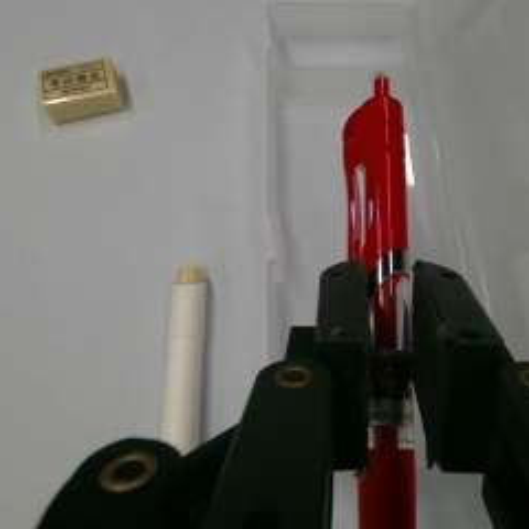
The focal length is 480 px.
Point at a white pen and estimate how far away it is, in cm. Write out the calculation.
Pixel: (188, 294)
Edges: (167, 359), (202, 360)
Apparent size = √((202 - 167)² + (360 - 359)²) = 35 px
Real size ≈ 1.2 cm
Depth = focal length × real size / apparent size = 480 × 1.2 / 35 = 16.5 cm
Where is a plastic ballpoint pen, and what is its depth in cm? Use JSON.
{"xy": [373, 131], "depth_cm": 10.1}
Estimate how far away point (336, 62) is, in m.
0.24
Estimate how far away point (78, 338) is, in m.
0.18
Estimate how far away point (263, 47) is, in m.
0.25
